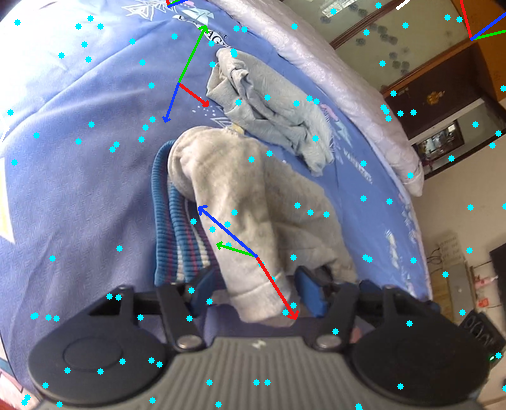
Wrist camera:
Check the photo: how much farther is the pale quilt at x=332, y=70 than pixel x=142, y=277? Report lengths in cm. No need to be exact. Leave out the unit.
62

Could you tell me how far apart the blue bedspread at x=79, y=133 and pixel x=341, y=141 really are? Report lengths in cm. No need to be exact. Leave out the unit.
67

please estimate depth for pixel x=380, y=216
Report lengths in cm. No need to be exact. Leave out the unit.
64

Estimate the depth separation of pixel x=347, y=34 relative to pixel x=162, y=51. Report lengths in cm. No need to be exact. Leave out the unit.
120

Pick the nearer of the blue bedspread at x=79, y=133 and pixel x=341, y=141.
blue bedspread at x=79, y=133

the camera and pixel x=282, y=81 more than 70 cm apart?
nope

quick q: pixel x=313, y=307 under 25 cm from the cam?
yep

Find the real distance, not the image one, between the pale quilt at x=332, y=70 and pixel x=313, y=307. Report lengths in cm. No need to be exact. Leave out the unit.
99

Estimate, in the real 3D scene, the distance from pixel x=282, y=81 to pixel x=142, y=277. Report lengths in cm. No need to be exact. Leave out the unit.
43

